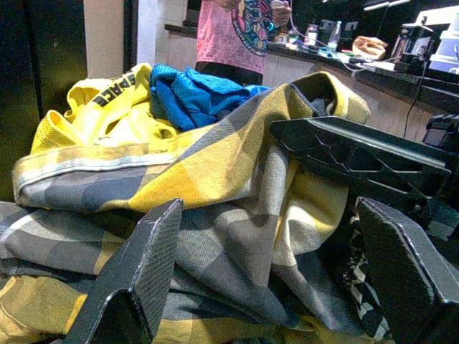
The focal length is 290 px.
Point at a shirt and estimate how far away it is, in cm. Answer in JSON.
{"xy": [232, 37], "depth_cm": 115.0}
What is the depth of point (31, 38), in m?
0.267
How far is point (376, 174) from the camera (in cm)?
12.2
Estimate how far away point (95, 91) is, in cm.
35.3
